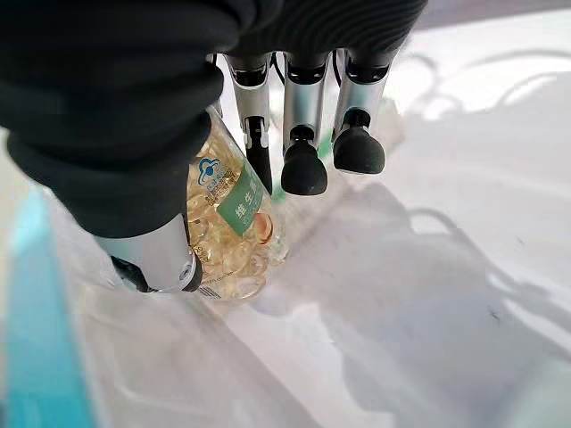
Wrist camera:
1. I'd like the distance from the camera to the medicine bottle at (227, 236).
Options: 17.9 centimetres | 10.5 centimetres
10.5 centimetres
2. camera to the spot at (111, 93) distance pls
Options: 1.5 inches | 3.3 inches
1.5 inches
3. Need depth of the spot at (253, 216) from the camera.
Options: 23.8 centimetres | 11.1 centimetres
11.1 centimetres
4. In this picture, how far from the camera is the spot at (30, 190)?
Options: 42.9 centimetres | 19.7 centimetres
42.9 centimetres
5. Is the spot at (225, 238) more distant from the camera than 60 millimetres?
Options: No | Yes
Yes
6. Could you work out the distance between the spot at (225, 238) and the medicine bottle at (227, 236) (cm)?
0.1 centimetres
